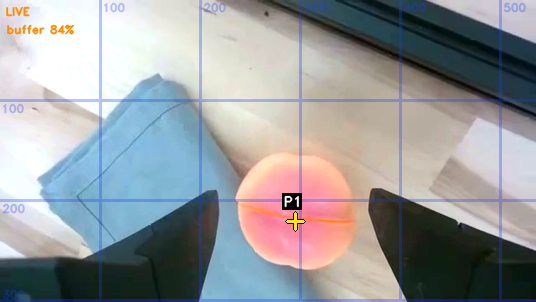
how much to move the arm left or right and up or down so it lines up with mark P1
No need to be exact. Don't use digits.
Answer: right: zero centimetres, then down: one centimetre
